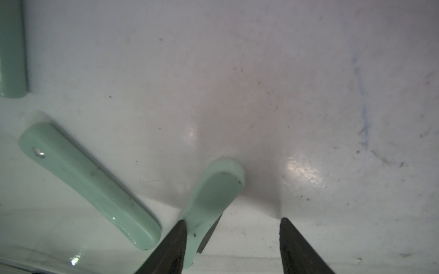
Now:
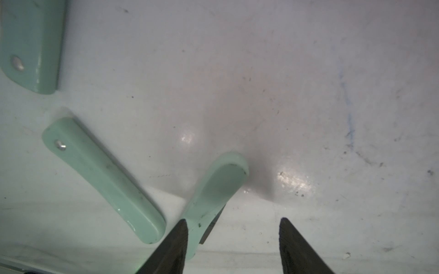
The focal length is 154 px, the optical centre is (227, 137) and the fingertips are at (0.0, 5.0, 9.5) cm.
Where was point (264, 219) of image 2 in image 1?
[265, 224]
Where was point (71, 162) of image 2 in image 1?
[53, 170]
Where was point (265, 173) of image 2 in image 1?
[265, 176]
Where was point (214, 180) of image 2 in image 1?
[207, 187]
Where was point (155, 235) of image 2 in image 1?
[150, 243]
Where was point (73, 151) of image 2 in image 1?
[53, 159]
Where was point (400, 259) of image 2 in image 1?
[419, 265]
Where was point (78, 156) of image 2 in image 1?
[59, 163]
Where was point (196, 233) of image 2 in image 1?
[192, 243]
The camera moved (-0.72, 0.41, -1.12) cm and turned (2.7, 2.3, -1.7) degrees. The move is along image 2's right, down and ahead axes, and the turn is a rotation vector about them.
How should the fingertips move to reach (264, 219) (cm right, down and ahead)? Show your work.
In image 1: (265, 224)
Lens distortion: small
With the camera's turn undone = (265, 224) rotated by (-2.7, -2.3, 1.7) degrees = (257, 234)
Parallax in y = 234 − 219 = 15 px
Pixels from centre = 234 − 137 = 97 px
Depth = (focal length × move down − pixels from centre × move ahead) / parallax = (154 × 0.41 − 97 × (-1.12)) / 15 = (63.14 − (-108.64)) / 15 = 171.78 / 15 = 11.5 cm
Right of the camera ≈ 2.8 cm
Down from the camera ≈ 5.7 cm
Offset = (right, down, depth) − fingertips = (2.8, 5.7, 11.5) − (0.0, 5.0, 9.5) = (2.8, 0.7, 2.0) cm
Would the fingertips close on that exact spot? maybe
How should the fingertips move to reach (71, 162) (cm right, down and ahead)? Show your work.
In image 1: (53, 170)
Lens distortion: small
With the camera's turn undone = (53, 170) rotated by (-2.7, -2.3, 1.7) degrees = (35, 174)
Parallax in x = 35 − 71 = -36 px
Pixels from centre = 35 − 227 = -192 px
Depth = (focal length × move right − pixels from centre × move ahead) / parallax = (154 × (-0.72) − (-192) × (-1.12)) / (-36) = (-110.88 − 215.04) / (-36) = -325.92 / (-36) = 9.1 cm
Right of the camera = (x − centre x) × depth / focal length = (71 − 227) × 9.1 / 154 = -9.2 cm
Down from the camera = (y − centre y) × depth / focal length = (162 − 137) × 9.1 / 154 = 1.5 cm
Offset = (right, down, depth) − fingertips = (-9.2, 1.5, 9.1) − (0.0, 5.0, 9.5) = (-9.2, -3.5, -0.4) cm
Would the fingertips close on that exact spot? no
